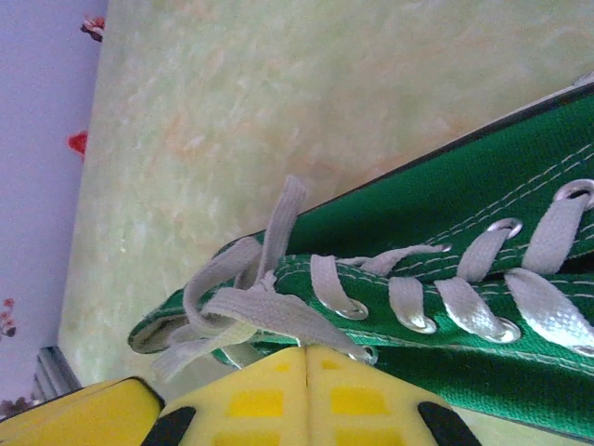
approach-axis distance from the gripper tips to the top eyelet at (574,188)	0.9 cm
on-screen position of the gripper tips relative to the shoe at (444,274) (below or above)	below
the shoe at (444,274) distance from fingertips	4.1 cm
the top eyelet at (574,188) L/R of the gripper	right
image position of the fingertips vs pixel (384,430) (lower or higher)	higher
